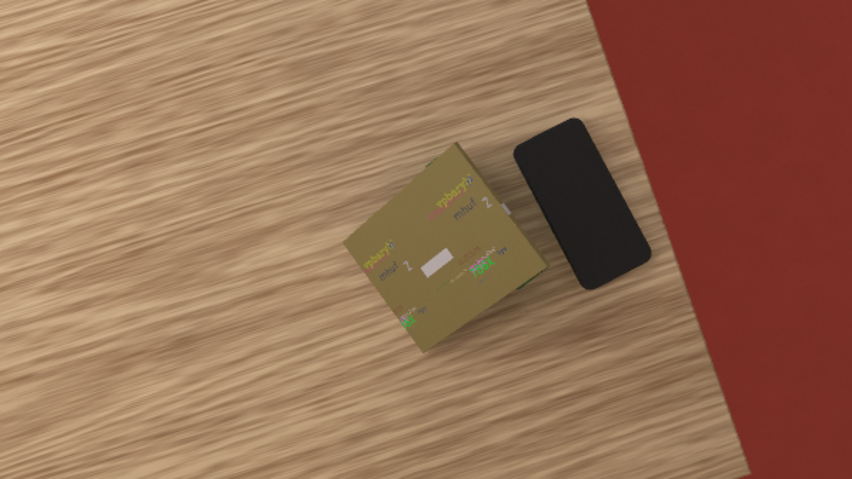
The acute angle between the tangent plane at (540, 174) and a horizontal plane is 0 deg.
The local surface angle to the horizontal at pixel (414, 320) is 39 deg.
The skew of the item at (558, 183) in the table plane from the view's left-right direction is 63 deg.
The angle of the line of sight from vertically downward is 3 deg.
